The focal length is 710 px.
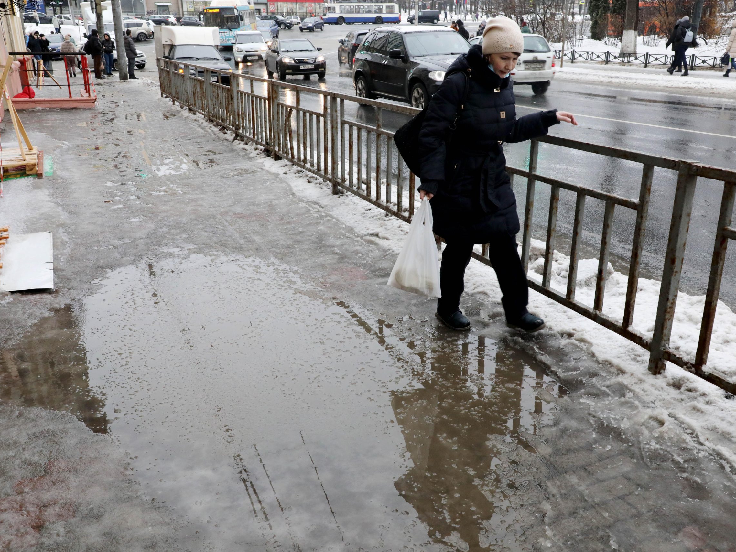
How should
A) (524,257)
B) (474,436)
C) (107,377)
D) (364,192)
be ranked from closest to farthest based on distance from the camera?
1. (474,436)
2. (107,377)
3. (524,257)
4. (364,192)

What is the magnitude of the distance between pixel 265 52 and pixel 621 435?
3453 centimetres

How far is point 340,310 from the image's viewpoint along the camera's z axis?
15.7 ft

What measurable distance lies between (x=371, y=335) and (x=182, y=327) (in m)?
1.20

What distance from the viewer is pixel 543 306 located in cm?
467

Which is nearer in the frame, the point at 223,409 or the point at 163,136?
the point at 223,409

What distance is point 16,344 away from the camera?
4270 mm

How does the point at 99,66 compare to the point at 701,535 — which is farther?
the point at 99,66

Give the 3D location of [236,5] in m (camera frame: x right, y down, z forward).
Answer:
(-10.07, -20.75, 54.48)

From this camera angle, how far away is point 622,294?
4.83 meters

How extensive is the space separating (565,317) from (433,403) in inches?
53.8

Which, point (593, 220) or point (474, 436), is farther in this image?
point (593, 220)

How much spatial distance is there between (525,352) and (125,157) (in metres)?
8.22

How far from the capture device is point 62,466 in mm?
3046

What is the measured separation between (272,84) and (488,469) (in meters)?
7.47

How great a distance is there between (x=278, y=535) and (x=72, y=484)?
0.94 metres

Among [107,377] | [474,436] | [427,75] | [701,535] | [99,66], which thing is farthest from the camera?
[99,66]

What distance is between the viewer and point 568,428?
3.29 metres

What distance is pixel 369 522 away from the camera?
8.78ft

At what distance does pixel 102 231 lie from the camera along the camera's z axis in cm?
665

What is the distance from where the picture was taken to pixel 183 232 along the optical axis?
660cm

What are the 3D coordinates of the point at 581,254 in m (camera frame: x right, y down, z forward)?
(1.86, -0.19, 6.16)

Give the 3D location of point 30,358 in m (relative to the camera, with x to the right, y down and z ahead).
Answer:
(-1.94, 0.47, 4.08)
